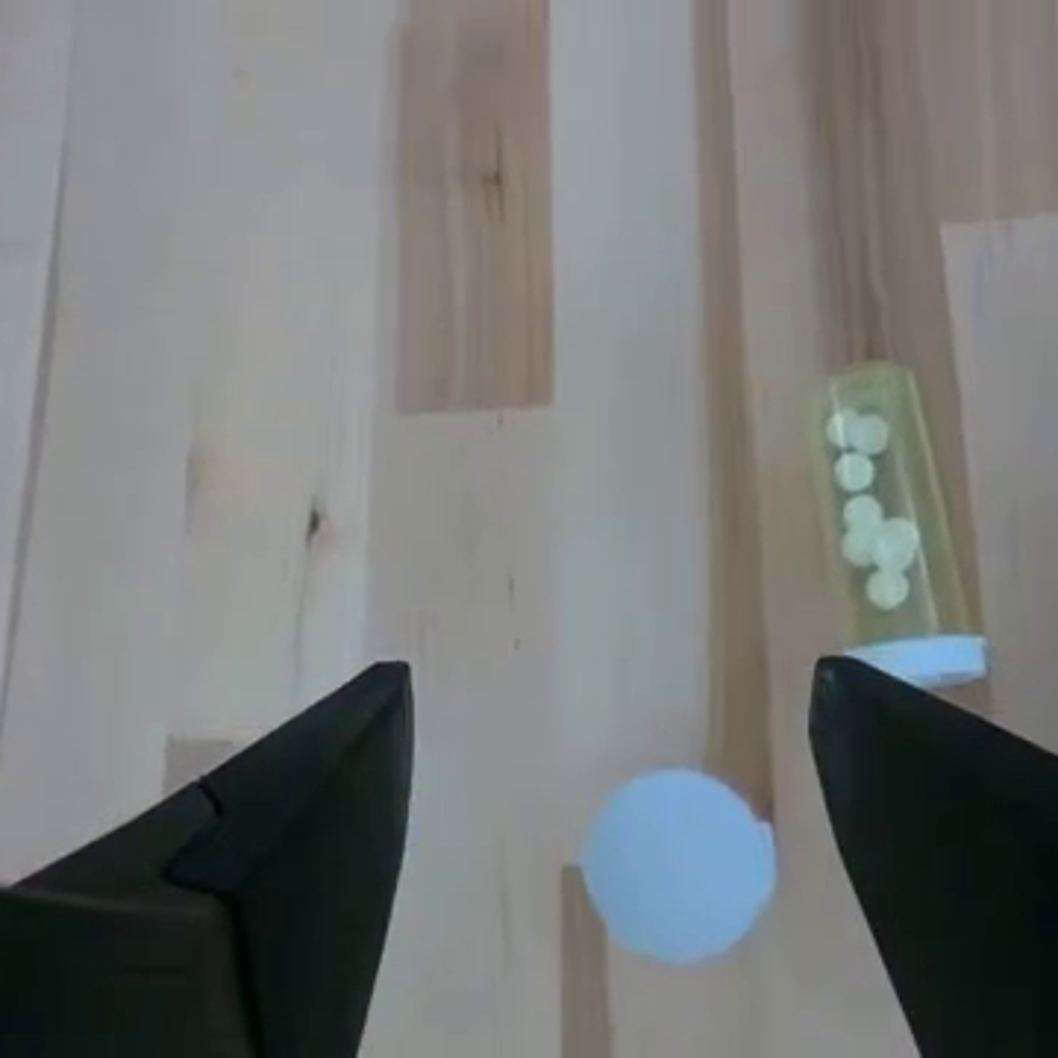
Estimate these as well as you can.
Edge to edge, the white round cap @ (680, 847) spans 2.6 cm.
